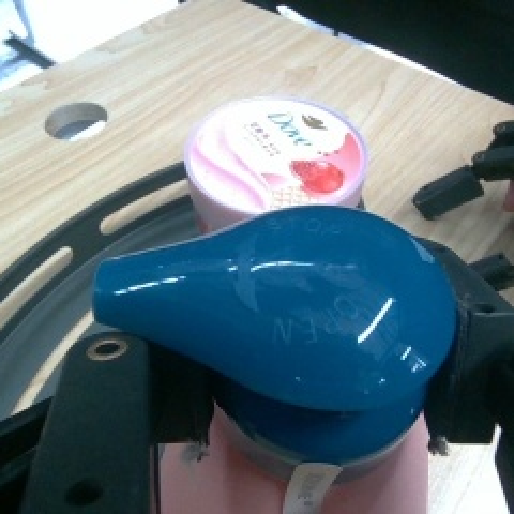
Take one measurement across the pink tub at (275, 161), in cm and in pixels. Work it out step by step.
Actual size ≈ 9.5 cm
Opposite edges: (188, 171), (363, 142)
Size in the image = √((363 - 188)² + (171 - 142)²) = 177 px
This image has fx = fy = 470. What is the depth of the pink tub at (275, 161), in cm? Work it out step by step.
Distance from the camera = focal length × actual size / size in the image = 470 × 9.5 / 177 = 25.2 cm
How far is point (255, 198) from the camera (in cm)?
22.2
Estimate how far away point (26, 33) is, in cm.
153.4
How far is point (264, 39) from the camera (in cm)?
45.9
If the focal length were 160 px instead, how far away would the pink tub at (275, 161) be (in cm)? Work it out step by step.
Distance from the camera = focal length × actual size / size in the image = 160 × 9.5 / 177 = 8.6 cm
